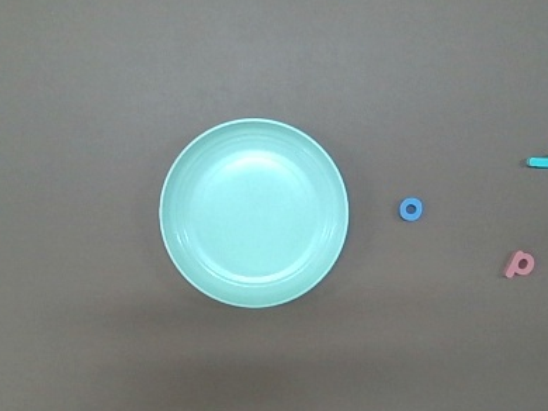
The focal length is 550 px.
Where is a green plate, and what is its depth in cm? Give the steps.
Location: (253, 213)
Edge pixels: (159, 213), (349, 213)
Span in the image = 349 - 159 = 190 px
Actual span ≈ 19.7 cm
Distance = focal length × actual span / span in the image = 550 × 19.7 / 190 = 57.0 cm
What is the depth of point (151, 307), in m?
0.607
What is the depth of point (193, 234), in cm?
58.5
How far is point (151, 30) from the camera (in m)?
0.561
